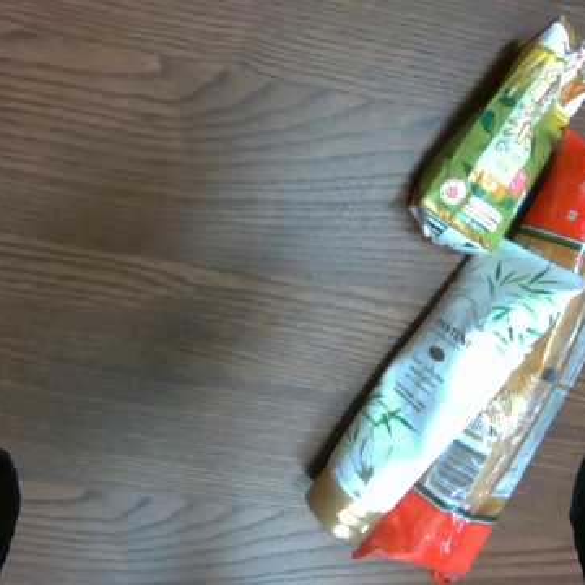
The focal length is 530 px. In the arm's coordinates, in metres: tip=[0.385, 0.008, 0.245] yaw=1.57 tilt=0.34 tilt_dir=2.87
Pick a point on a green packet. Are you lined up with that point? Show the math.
Green packet: pixel (481, 176)
Where the gripper would land: (247, 295)
Gap right in the image: about 0.133 m
Gap up in the image: about 0.076 m
Image right, in the arm's axes = (cos(yaw), sin(yaw)) = (cos(1.57), sin(1.57)) = (0.001, 1.000)
Image up, in the arm's axes = (-sin(yaw), cos(yaw)) = (-1.000, 0.001)
Move = gap right * image right + gap up * image up = 0.133 * (0.001, 1.000) + 0.076 * (-1.000, 0.001) = (-0.076, 0.133) m
Target = tip + move = (0.385, 0.008) + (-0.076, 0.133) = (0.309, 0.141) m
Length of the move = sqrt((-0.076)^2 + 0.133^2) = 0.153 m
Lined up (within 0.02 m)? 0.153 >= 0.02, so no
